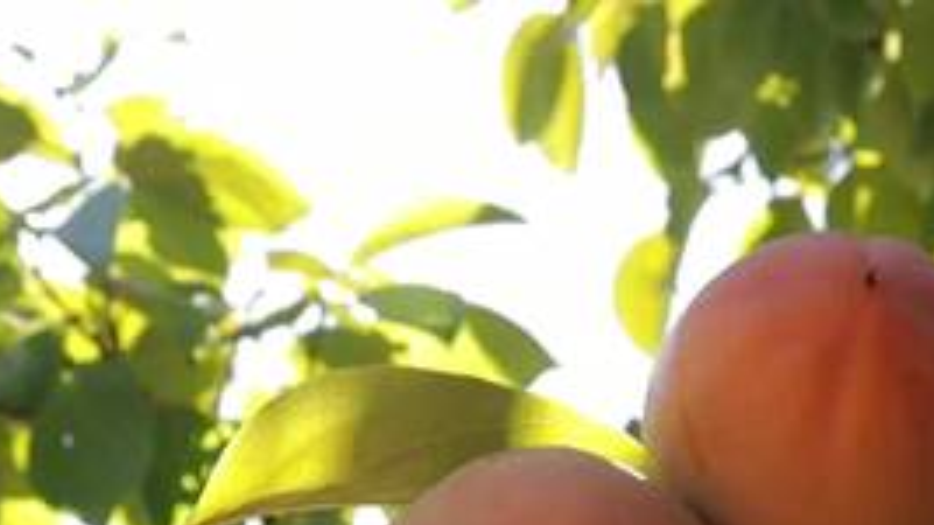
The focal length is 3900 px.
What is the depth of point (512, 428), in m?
0.713
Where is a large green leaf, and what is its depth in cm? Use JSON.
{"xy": [379, 442], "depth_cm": 70.7}
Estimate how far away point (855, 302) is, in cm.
67.8
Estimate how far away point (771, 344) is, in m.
0.678
